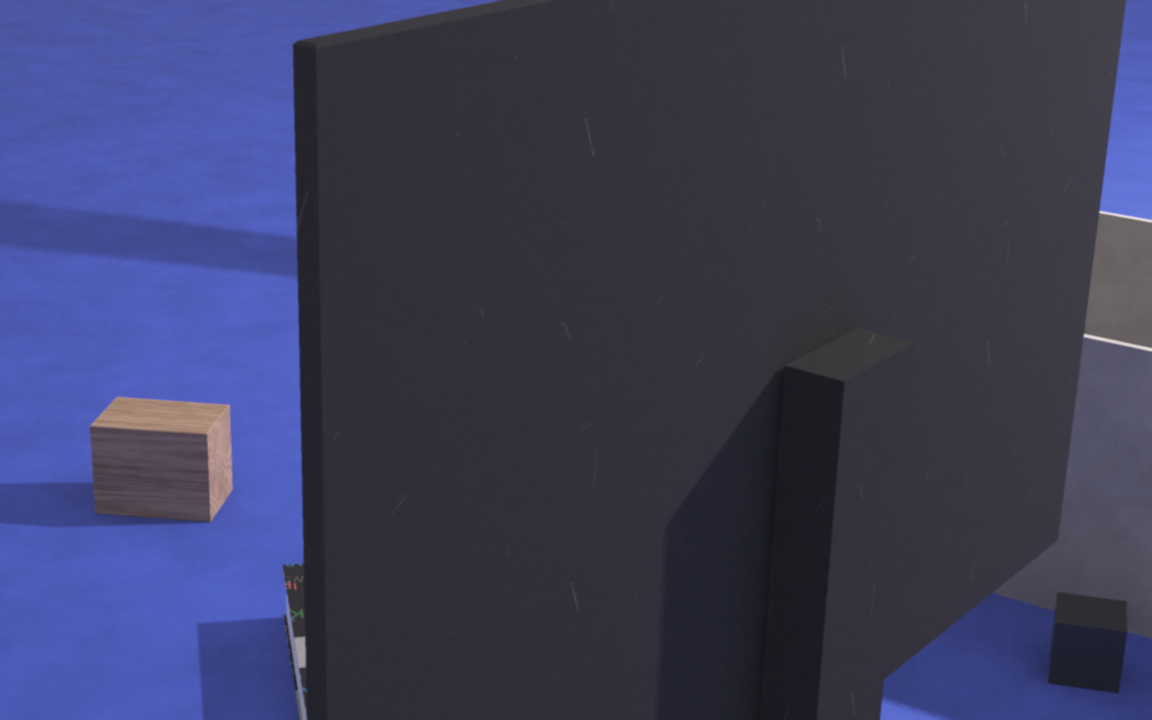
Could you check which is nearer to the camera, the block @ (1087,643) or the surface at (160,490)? block @ (1087,643)
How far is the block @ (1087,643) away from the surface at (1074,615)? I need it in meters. 0.017
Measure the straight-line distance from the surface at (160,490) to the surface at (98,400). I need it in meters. 0.216
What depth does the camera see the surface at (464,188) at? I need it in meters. 0.547
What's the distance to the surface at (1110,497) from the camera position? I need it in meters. 1.113
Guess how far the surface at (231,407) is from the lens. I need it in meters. 1.413
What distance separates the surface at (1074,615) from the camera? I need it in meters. 1.066
